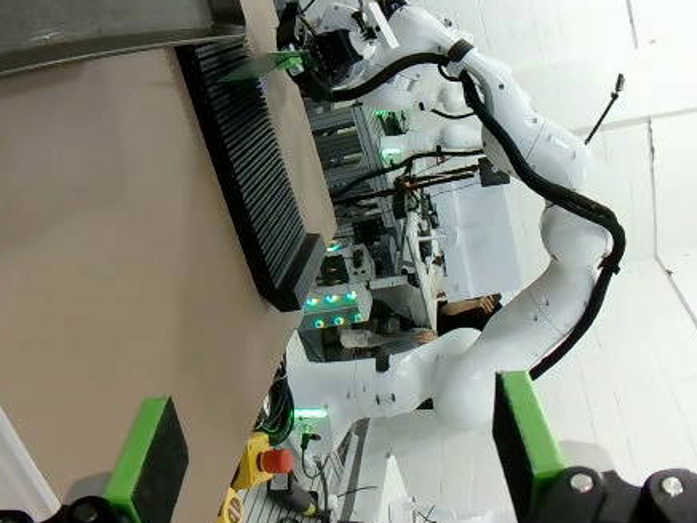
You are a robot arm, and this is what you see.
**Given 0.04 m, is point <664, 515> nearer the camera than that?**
No.

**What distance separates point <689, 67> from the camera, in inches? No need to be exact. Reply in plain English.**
Along the camera's viewing axis, point <689, 67> is 151 in out.

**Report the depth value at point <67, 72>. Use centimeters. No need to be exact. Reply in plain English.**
Along the camera's viewing axis, point <67, 72> is 42 cm out.

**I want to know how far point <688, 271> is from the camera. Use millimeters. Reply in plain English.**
From the lens, point <688, 271> is about 4391 mm away.

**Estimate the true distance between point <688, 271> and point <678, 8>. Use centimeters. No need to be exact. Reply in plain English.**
As the crow flies, point <688, 271> to point <678, 8> is 216 cm.

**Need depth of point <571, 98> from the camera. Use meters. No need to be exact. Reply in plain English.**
From the lens, point <571, 98> is about 4.15 m away.

